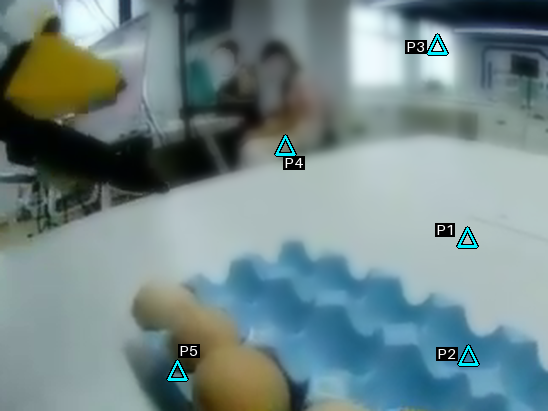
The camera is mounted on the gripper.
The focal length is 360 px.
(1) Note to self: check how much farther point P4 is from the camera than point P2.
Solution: Point P4 is farther by 2.023 meters.
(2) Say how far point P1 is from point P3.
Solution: It comes to 6.606 meters.
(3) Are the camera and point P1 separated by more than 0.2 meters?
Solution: yes
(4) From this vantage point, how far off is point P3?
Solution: Somewhere near 5.567 meters.
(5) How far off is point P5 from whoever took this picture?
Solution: Looks like 0.156 meters.
